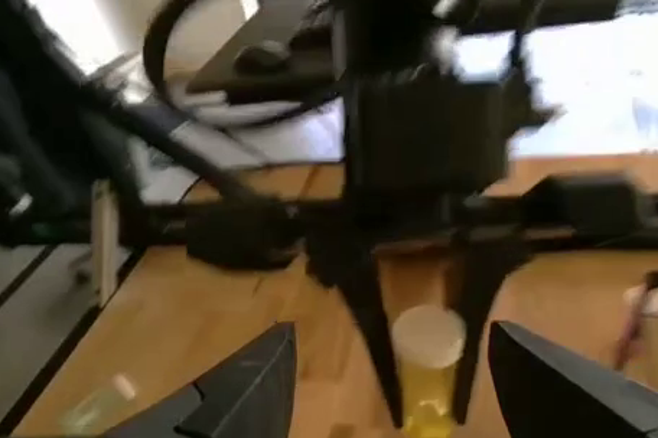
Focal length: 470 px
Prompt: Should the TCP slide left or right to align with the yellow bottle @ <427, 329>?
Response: Right

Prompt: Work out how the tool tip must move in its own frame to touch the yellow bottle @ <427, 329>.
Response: Right: 1.7 cm, down: 3.4 cm and forward: 6.6 cm

